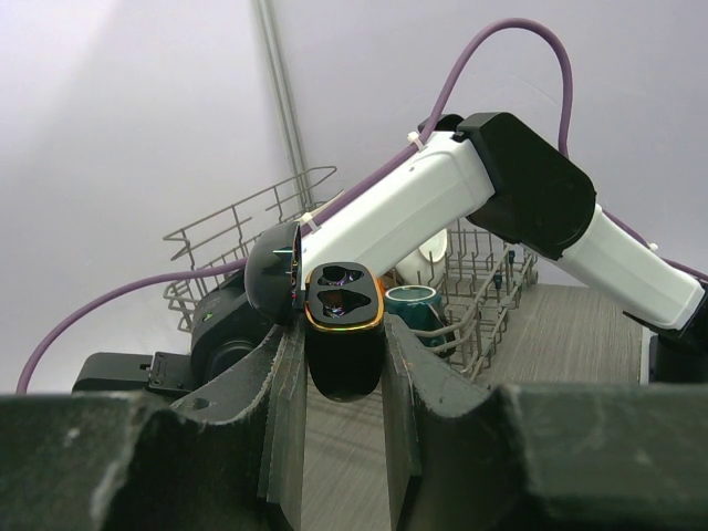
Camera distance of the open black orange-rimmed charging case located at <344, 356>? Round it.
Approximately 5 in.
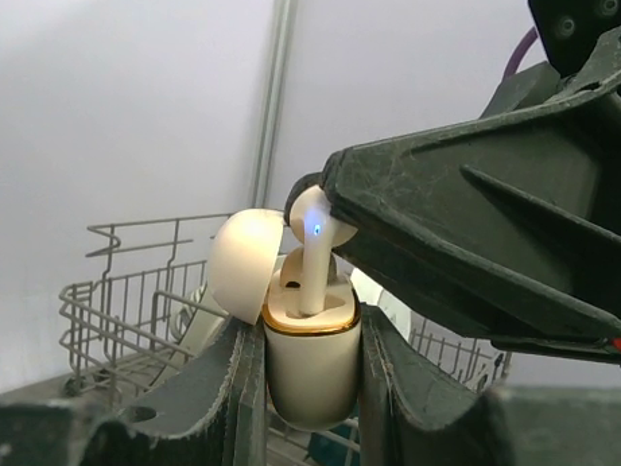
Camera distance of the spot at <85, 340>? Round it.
Approximately 29 in.
